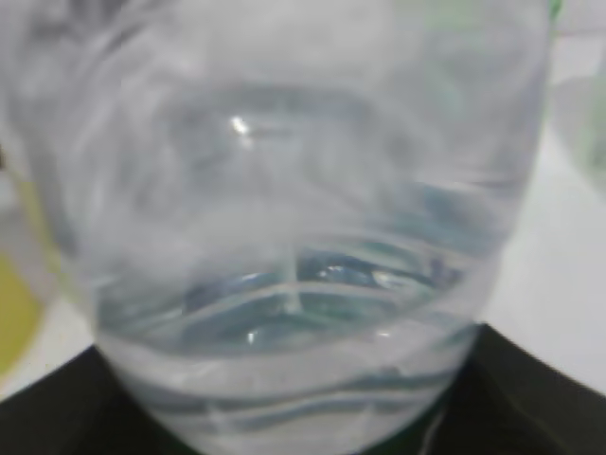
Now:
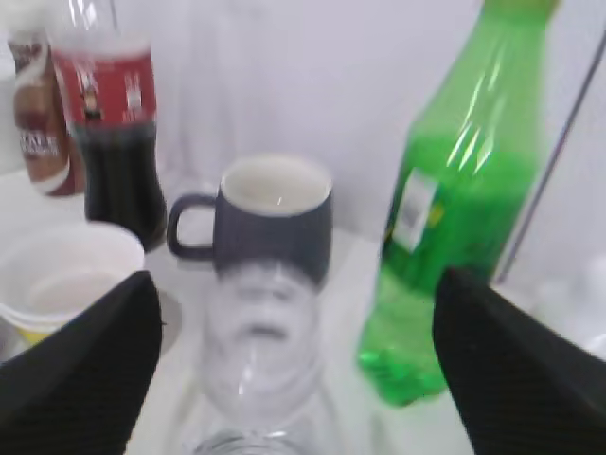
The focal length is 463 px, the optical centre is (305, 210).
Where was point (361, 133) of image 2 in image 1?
out of view
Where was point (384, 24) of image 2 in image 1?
out of view
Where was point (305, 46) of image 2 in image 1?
out of view
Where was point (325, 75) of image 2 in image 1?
out of view
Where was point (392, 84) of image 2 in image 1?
out of view
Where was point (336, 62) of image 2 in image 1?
out of view
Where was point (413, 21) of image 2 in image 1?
out of view
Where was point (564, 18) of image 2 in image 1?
out of view
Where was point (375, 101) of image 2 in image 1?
out of view
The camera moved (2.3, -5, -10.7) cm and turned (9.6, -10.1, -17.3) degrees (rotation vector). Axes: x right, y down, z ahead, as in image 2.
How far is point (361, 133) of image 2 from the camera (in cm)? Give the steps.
In image 1: out of view, so can't triangulate
Depth ≈ 37.5 cm
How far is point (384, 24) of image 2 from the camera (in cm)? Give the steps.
In image 1: out of view, so can't triangulate
Depth ≈ 32.1 cm
